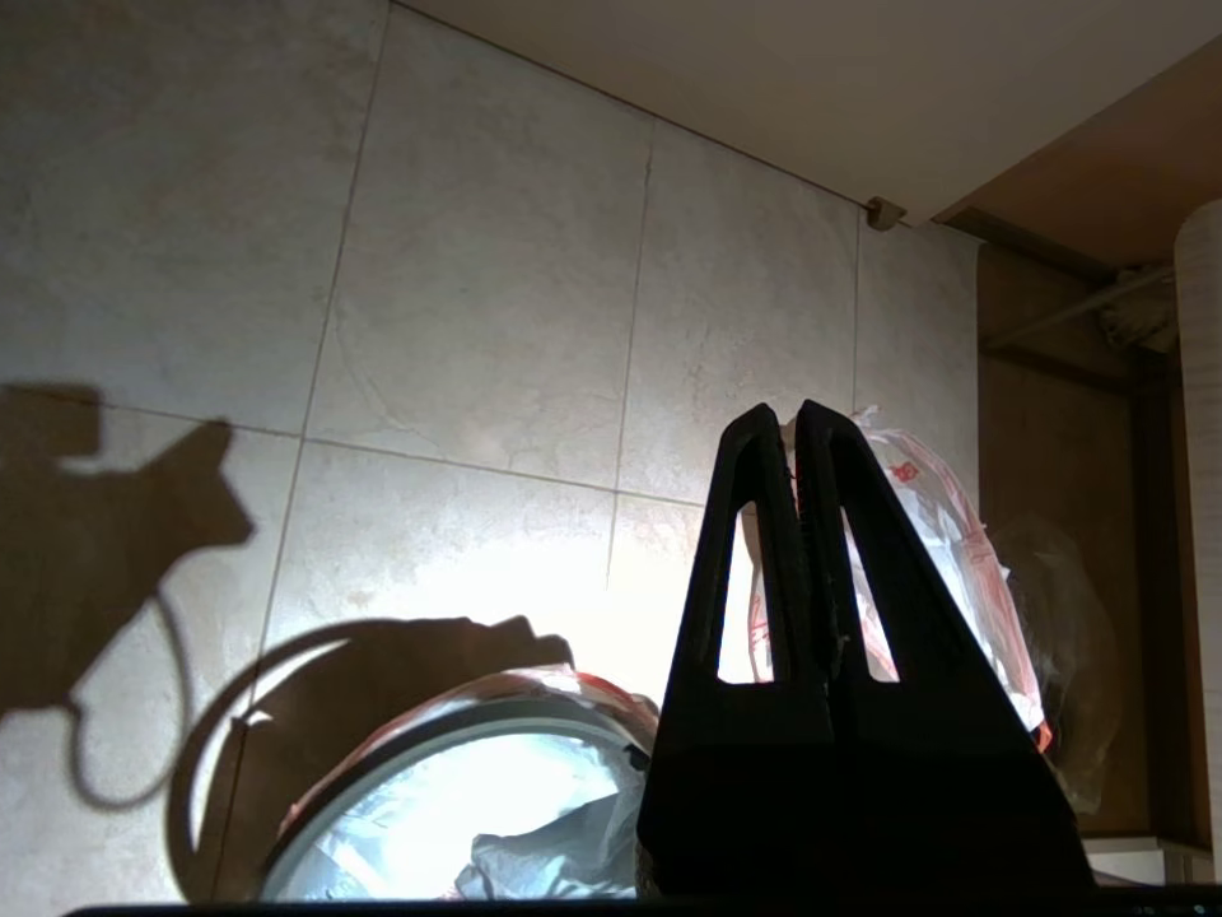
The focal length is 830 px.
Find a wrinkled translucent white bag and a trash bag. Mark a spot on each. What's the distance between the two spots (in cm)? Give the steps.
Wrinkled translucent white bag: at (926, 485), depth ≈ 83.8 cm
Trash bag: at (1062, 615), depth ≈ 106.3 cm
Gap in the image plane ≈ 29.4 cm
Depth gap = 106.3 - 83.8 = 22.5 cm
Total distance = sqrt(gap in the image plane^2 + depth gap^2) = sqrt(29.4^2 + 22.5^2) = 37.0 cm
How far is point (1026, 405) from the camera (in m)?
1.22
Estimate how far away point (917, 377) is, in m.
1.14
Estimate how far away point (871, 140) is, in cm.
101.6
